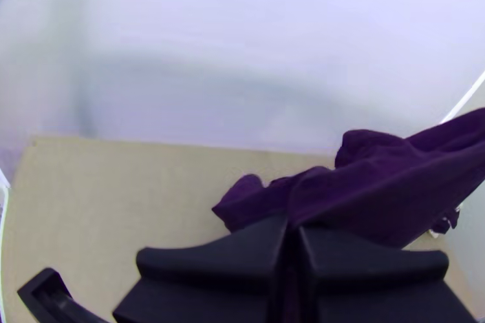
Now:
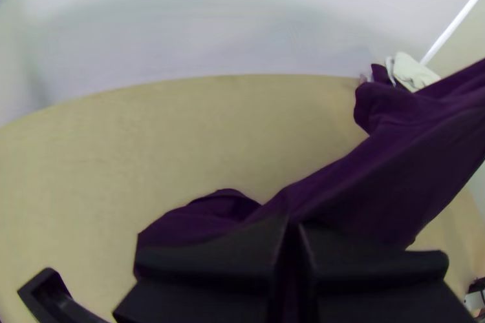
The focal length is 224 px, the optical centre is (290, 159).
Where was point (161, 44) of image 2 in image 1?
[207, 112]
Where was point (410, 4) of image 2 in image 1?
[417, 93]
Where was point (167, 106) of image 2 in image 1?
[211, 172]
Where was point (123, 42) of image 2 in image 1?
[174, 101]
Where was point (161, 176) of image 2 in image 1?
[206, 230]
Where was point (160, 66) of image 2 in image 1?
[202, 129]
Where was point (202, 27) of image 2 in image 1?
[244, 105]
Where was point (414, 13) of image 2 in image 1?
[420, 100]
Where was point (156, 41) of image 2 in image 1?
[203, 108]
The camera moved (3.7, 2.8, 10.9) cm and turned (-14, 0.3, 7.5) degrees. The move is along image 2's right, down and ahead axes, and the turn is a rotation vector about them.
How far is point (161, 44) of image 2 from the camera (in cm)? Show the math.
Match in image 1: (207, 112)
Lens distortion: too large to triangulate
Depth ≈ 35.3 cm
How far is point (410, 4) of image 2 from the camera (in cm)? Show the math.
Match in image 1: (417, 93)
Lens distortion: too large to triangulate
Depth ≈ 49.1 cm
